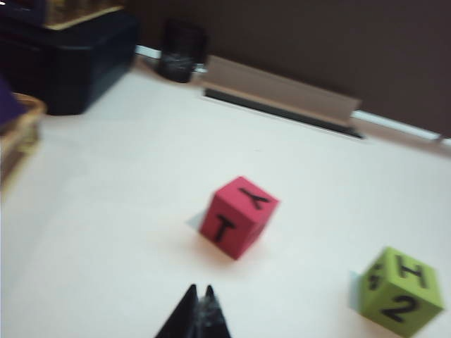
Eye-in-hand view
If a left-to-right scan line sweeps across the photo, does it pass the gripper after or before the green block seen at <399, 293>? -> before
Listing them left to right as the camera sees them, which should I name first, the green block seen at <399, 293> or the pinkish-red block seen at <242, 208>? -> the pinkish-red block
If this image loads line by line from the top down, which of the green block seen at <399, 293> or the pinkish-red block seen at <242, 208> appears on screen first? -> the pinkish-red block
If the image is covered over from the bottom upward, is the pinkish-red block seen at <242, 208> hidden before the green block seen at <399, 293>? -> no
